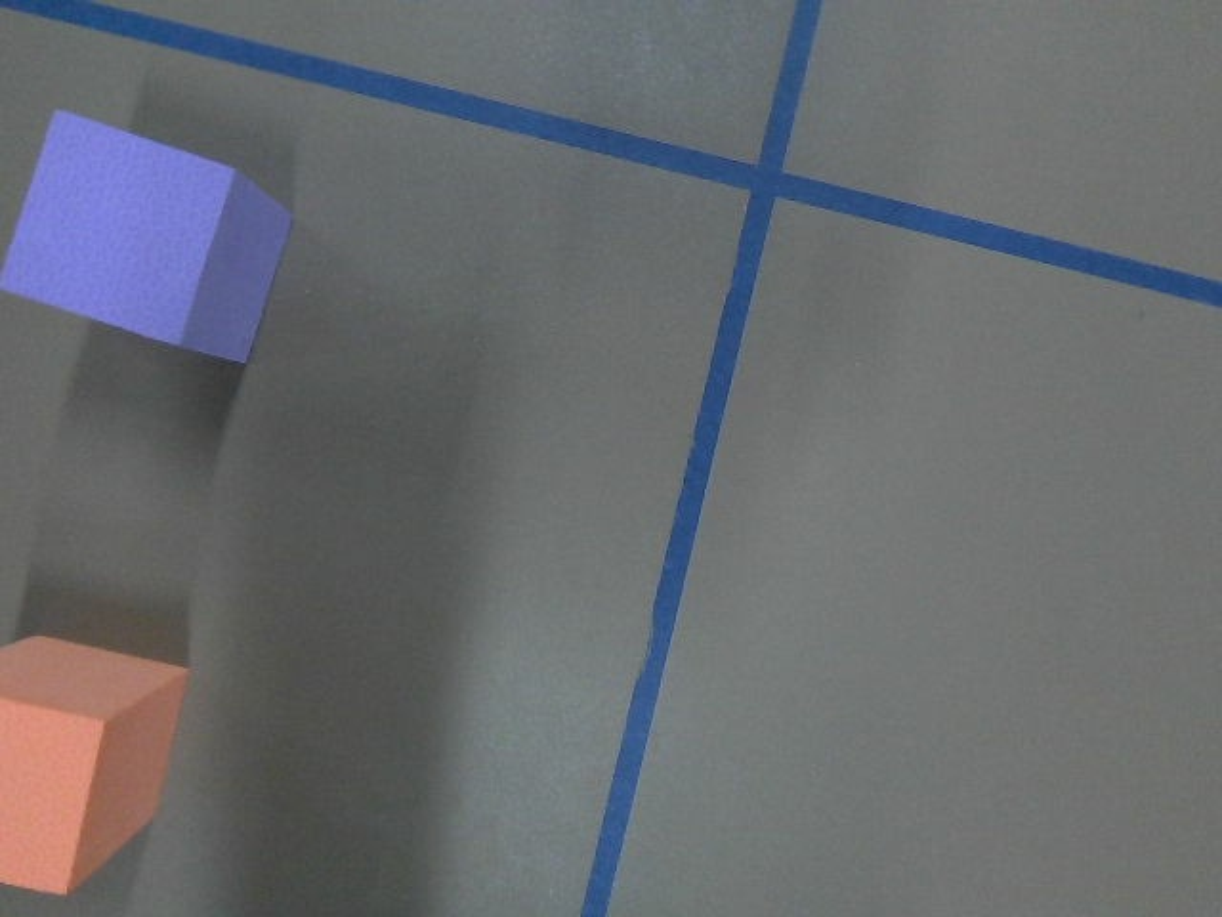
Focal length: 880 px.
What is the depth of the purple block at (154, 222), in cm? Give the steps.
Actual span ≈ 6.0 cm
Endpoints: (120, 326), (179, 150)
Span in the image = sqrt((179 - 120)^2 + (326 - 150)^2) = 186 px
Depth = focal length * actual span / span in the image = 880 * 6.0 / 186 = 28.4 cm
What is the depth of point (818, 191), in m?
0.354
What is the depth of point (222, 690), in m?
0.345
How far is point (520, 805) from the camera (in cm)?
35.2
